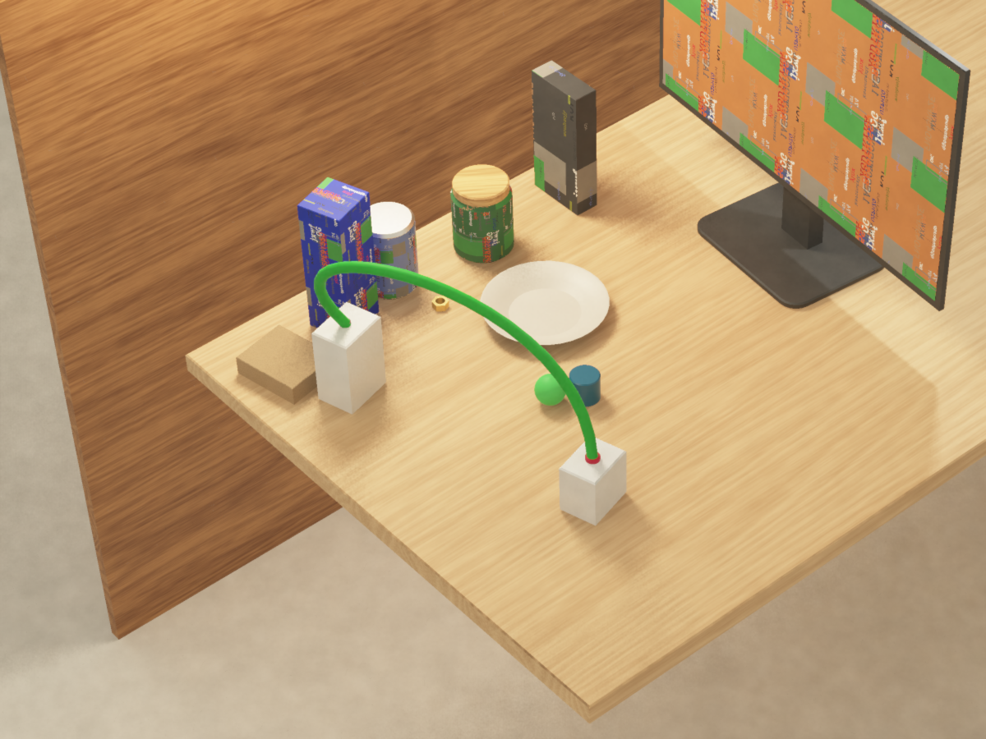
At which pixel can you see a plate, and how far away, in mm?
(548, 300), 3320 mm

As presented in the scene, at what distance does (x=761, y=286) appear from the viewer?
3328mm

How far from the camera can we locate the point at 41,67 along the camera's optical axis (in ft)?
10.875

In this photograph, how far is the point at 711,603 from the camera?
9.590 feet

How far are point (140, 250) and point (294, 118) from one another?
0.293 metres

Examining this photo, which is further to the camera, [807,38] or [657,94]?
[657,94]

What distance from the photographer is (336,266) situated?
9.751 feet

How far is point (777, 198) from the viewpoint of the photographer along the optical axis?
3453mm

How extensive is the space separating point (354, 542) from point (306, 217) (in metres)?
1.080

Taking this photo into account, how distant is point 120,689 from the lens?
3.933 metres

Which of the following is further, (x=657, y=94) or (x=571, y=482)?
(x=657, y=94)

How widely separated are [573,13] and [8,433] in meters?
1.228

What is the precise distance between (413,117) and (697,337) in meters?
0.763

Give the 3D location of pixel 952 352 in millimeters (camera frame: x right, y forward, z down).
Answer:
(579, 3226, -21)

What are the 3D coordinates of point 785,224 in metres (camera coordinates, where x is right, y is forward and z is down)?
(0.388, 3.392, -0.192)

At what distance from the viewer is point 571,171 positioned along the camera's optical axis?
3414 millimetres

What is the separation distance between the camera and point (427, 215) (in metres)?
3.971

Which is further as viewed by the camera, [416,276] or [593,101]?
[593,101]

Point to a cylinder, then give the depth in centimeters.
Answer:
[587,383], 315.0 centimeters
